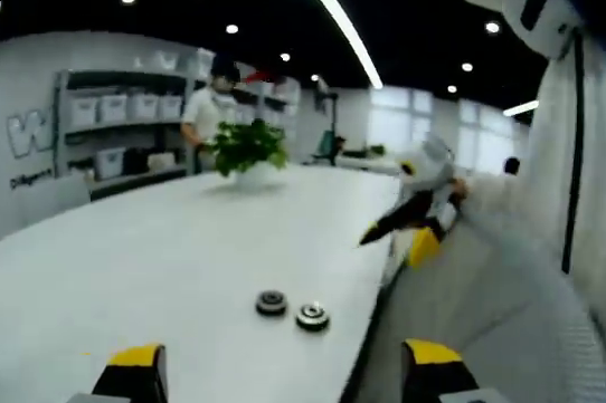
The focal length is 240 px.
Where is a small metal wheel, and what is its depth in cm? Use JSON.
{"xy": [271, 301], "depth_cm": 32.2}
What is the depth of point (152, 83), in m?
1.93
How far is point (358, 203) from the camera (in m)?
0.78
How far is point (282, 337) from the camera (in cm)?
27.7
